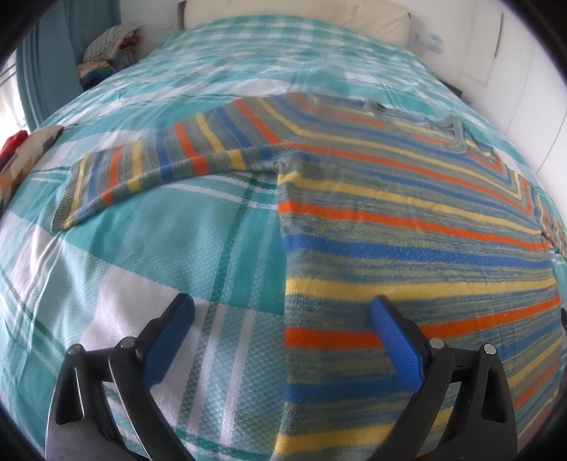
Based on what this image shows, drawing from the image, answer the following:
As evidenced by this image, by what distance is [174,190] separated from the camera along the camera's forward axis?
0.481ft

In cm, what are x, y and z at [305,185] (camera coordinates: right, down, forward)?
(1.7, -3.3, 14.6)

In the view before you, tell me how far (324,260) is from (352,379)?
0.064 metres

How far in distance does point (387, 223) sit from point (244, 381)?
0.410 ft

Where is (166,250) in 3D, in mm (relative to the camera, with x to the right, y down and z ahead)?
(-69, 10, 119)

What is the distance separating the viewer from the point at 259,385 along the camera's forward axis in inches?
3.15

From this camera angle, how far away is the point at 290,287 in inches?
4.17

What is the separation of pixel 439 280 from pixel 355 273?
0.196ft

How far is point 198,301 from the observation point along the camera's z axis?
0.104m

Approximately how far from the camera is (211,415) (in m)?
0.069

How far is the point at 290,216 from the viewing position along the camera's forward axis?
0.422 ft

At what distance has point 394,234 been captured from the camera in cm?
12.8

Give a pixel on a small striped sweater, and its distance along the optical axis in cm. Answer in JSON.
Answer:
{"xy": [408, 220], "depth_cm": 13.6}

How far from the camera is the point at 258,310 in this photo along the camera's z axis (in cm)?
10.4

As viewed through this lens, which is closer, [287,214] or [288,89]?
[287,214]

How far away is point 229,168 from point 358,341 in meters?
0.145

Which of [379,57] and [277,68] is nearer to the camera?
[277,68]
